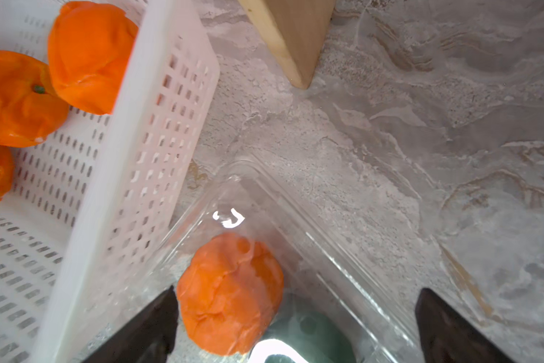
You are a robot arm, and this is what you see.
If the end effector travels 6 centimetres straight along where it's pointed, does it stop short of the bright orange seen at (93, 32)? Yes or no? yes
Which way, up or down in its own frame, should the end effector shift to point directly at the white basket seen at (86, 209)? Go up.
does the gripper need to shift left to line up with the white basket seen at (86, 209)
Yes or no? yes
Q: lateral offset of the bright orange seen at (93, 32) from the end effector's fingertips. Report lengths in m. Looks like 0.141 metres to the left.
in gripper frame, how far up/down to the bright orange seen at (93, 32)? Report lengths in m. Go 0.088 metres up.
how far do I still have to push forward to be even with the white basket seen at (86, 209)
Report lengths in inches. Roughly 1.0 inches.
